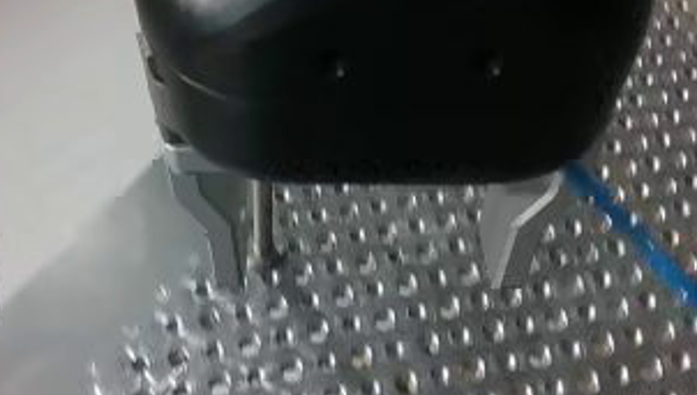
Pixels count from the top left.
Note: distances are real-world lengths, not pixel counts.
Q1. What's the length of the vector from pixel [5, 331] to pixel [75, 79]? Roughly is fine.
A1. Straight line: 16 centimetres.

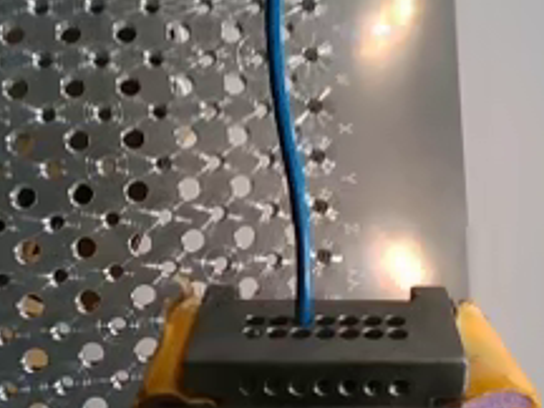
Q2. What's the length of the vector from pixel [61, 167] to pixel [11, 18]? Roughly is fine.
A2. Straight line: 6 centimetres.

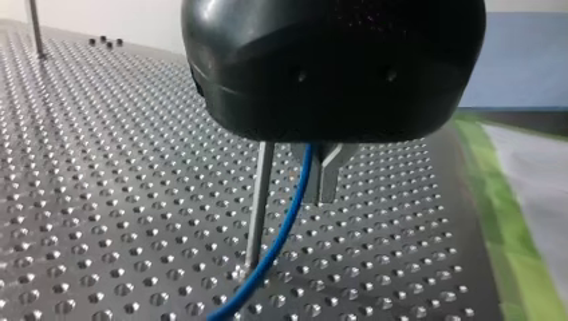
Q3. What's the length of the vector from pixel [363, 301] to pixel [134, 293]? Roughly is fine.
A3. Straight line: 13 centimetres.

